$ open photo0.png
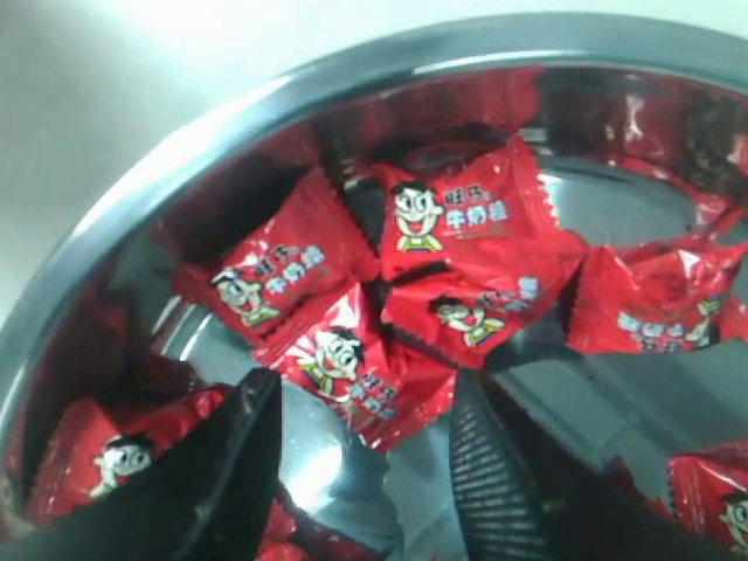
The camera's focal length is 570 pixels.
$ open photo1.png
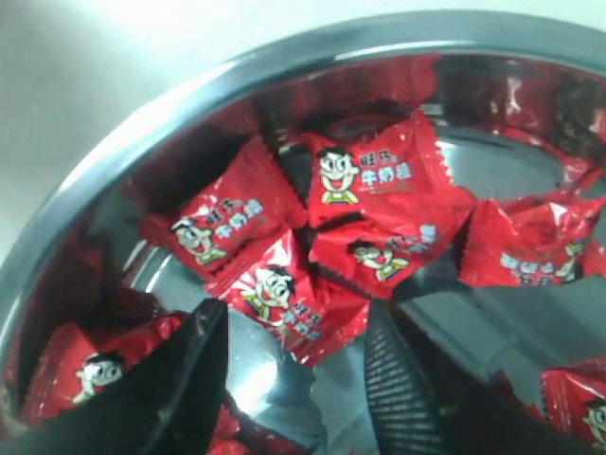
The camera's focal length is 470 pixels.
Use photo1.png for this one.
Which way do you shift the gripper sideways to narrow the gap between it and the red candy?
right
